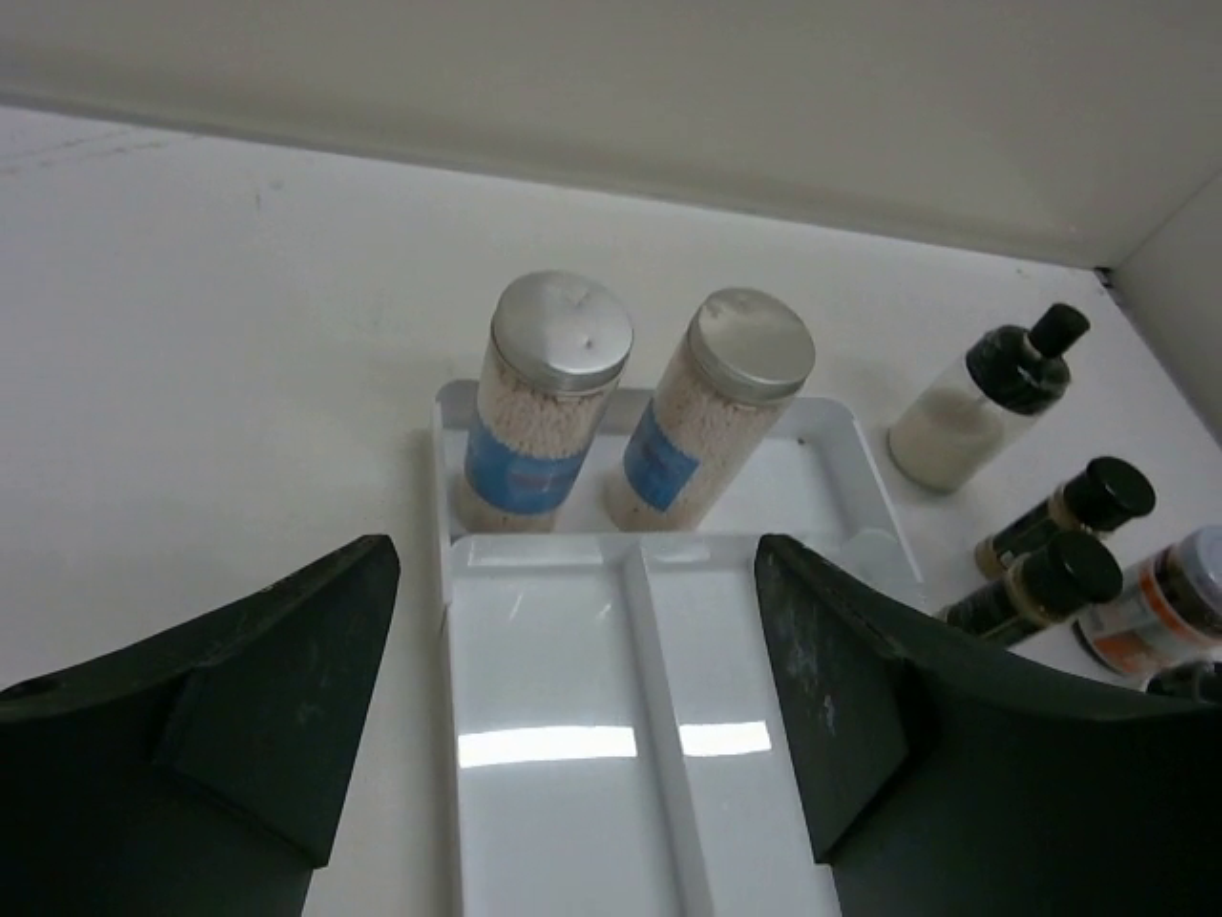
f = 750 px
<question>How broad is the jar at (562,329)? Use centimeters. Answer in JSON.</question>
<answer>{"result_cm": 5.4}</answer>
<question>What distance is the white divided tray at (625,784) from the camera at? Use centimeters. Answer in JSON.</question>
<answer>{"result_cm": 35.4}</answer>
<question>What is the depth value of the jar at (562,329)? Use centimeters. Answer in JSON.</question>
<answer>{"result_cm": 30.1}</answer>
